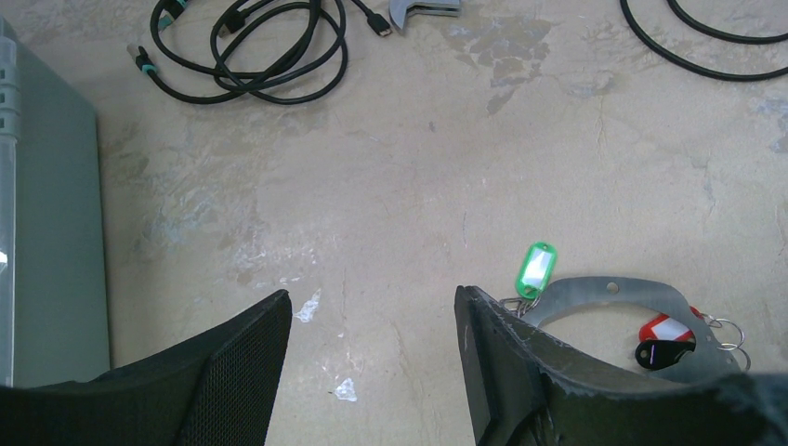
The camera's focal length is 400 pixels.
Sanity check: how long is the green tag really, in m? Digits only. 0.05
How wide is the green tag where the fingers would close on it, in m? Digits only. 0.02
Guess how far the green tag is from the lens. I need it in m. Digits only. 0.31
